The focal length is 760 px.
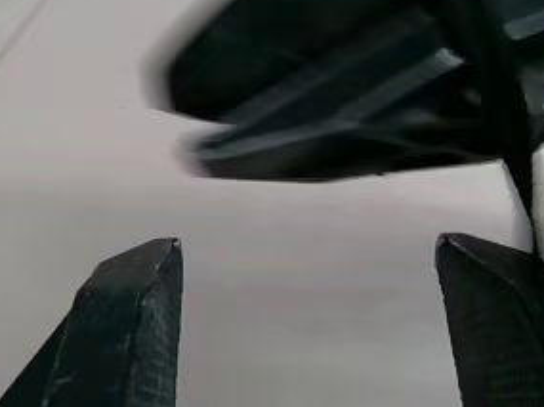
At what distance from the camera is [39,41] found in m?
0.420

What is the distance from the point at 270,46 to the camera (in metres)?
0.094

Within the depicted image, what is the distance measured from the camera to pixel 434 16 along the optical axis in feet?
0.298

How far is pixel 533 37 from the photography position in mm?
93

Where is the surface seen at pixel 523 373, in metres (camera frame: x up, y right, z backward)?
(-0.016, 0.024, -0.074)

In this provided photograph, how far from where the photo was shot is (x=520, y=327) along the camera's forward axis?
75 millimetres

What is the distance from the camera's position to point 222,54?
96 millimetres

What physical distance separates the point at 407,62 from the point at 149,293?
0.041m

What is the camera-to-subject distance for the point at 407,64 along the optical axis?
0.092 metres

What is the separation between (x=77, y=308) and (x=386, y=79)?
0.045 m

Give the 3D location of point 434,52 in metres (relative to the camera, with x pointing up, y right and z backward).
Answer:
(0.018, 0.019, -0.091)

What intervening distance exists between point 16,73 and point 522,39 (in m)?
0.349

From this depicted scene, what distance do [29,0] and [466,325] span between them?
42.2cm

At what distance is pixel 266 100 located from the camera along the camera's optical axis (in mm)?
95

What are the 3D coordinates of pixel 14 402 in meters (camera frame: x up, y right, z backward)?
(-0.018, -0.023, -0.066)

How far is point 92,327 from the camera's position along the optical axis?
7.2 cm
